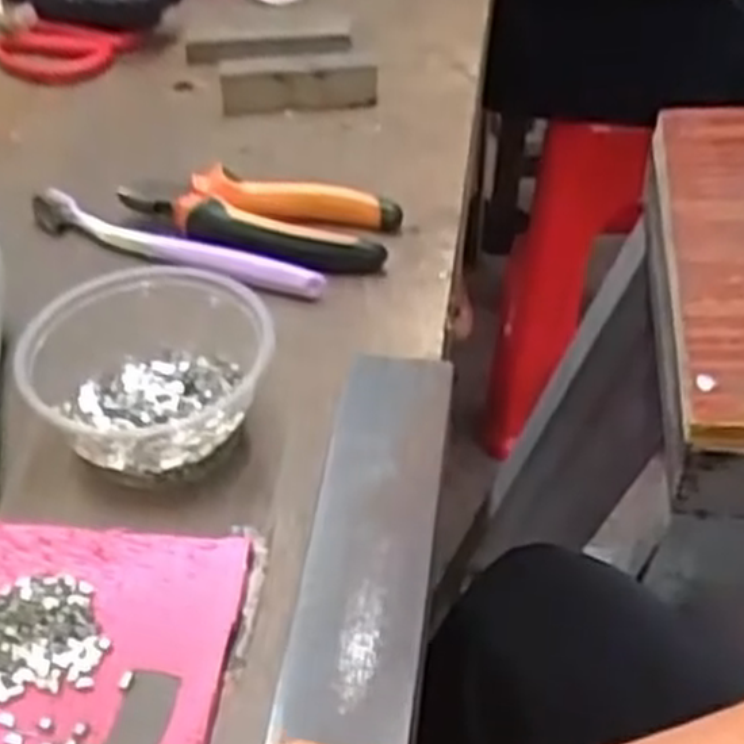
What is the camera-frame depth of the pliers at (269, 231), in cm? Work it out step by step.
Edges: (118, 194), (384, 264)
True span across the line of sight ≈ 14.7 cm
Span in pixels = √((384 − 118)² + (264 − 194)²) = 275 px
Focal length ≈ 1090 px
Distance = focal length × true span / span in pixels = 1090 × 14.7 / 275 = 58.3 cm
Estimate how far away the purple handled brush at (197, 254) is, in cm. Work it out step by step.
Edges: (32, 203), (320, 297)
True span across the line of sight ≈ 16.1 cm
Span in pixels = √((320 − 32)² + (297 − 203)²) = 303 px
Distance = focal length × true span / span in pixels = 1090 × 16.1 / 303 = 57.9 cm
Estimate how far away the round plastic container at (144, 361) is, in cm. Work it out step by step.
Edges: (13, 356), (272, 356)
True span across the line of sight ≈ 11.5 cm
Span in pixels = 272 − 13 = 259 px
Distance = focal length × true span / span in pixels = 1090 × 11.5 / 259 = 48.4 cm
